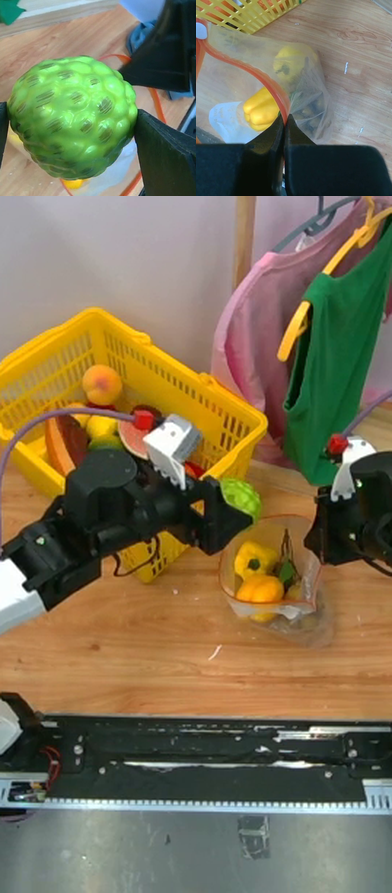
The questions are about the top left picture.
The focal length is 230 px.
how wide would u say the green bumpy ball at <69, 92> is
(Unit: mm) Something like 71 mm.
